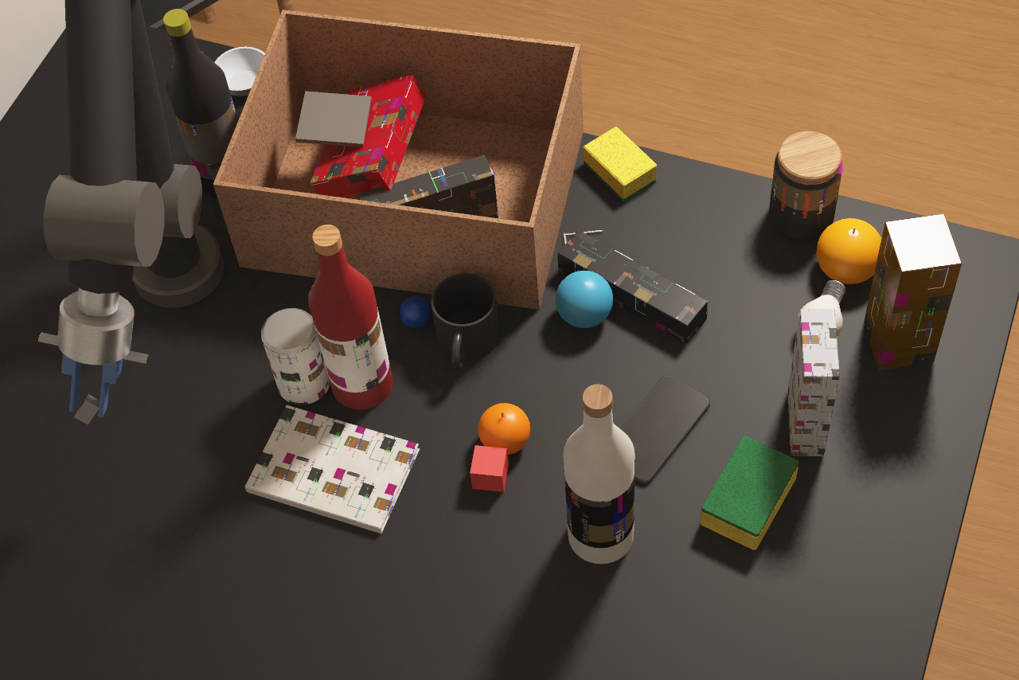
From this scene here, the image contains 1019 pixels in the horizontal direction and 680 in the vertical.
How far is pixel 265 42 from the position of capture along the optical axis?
349.3cm

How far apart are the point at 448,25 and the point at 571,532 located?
1852 millimetres

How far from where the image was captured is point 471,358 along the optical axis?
2058 mm

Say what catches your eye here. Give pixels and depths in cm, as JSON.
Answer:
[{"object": "book", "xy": [333, 468], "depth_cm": 197.2}, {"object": "phone", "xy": [662, 424], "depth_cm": 198.4}]

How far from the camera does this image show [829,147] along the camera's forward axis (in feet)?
6.753

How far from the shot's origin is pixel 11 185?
2.264m

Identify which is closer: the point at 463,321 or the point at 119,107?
the point at 119,107

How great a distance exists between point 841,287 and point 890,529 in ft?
1.052

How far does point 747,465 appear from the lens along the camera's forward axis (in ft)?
6.267

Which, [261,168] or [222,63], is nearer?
[261,168]

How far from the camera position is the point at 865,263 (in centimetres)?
203.9

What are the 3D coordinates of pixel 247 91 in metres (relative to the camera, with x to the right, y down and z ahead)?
(-0.365, -0.345, 2.302)

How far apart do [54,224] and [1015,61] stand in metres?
2.252

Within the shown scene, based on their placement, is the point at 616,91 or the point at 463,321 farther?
the point at 616,91

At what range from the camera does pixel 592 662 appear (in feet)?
6.003

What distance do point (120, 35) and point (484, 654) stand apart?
0.781 meters

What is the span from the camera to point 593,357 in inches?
80.86

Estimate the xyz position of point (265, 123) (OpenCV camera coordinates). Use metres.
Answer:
(-0.319, -0.283, 2.163)
